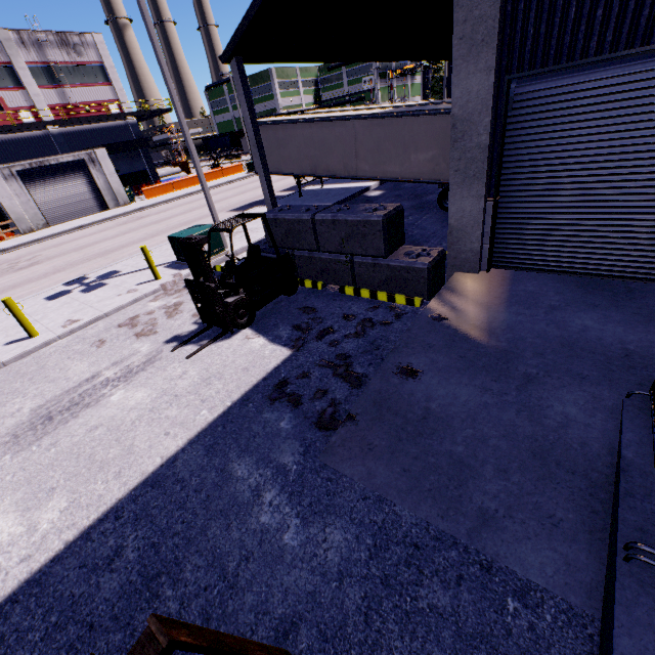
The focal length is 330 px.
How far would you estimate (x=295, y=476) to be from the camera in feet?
13.9

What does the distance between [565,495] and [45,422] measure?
8106 millimetres

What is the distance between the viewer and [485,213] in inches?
263

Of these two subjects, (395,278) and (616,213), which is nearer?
(616,213)

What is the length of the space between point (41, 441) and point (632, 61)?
11.0m

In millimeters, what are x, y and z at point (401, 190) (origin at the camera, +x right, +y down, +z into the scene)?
(4393, -8090, 19391)

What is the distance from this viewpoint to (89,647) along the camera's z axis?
309 centimetres

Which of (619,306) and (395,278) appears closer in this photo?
(619,306)

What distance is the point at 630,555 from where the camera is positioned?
260cm

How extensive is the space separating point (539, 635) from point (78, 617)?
4319 millimetres

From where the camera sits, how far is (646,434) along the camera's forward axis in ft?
11.6

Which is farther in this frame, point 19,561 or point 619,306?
point 619,306

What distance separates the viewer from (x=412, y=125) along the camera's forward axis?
1409cm

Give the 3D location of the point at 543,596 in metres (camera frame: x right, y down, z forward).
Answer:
(1.89, 2.34, 2.86)

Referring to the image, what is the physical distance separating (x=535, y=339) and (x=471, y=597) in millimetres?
3680

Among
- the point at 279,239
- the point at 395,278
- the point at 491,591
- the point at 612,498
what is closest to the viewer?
the point at 491,591

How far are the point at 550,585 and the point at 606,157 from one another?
6190 millimetres

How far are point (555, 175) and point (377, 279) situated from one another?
12.7 ft

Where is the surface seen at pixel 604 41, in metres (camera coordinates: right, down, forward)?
(3.91, -4.04, 4.62)

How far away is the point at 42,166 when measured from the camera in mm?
26391

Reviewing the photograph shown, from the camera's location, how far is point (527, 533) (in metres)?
3.22

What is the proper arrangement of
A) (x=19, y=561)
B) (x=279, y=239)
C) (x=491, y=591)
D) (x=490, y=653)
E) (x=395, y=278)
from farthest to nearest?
(x=279, y=239) → (x=395, y=278) → (x=19, y=561) → (x=491, y=591) → (x=490, y=653)

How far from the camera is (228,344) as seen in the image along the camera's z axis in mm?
7254
